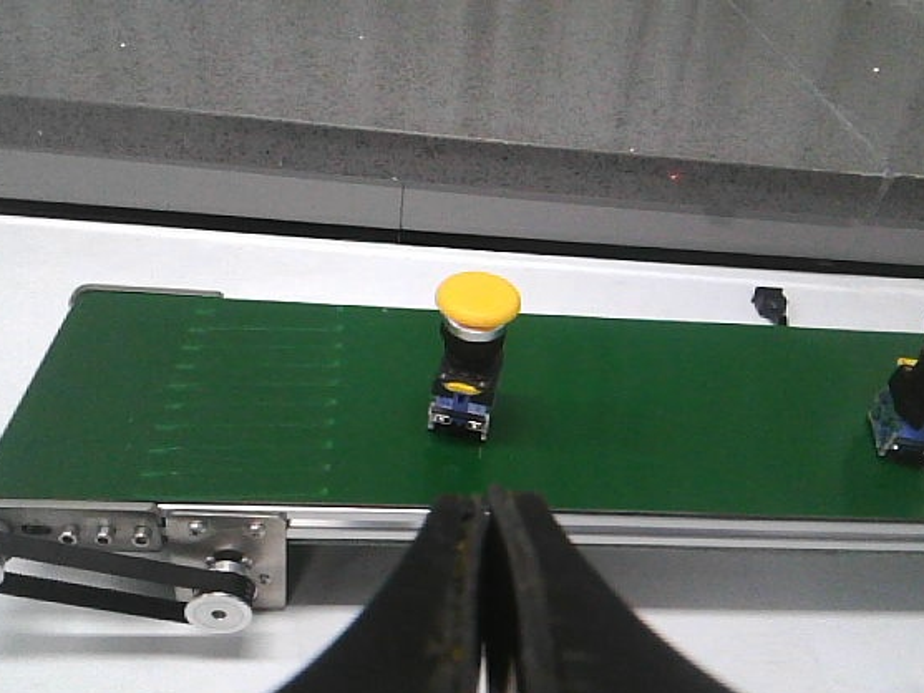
Query: please estimate depth for the yellow button at (478, 299)
Answer in a sentence.
Result: The yellow button at (478, 299) sits about 35.2 cm away.
Query: Grasp planning: width of the yellow button at (478, 299)? Tell me briefly.
Result: Something like 3.6 cm.
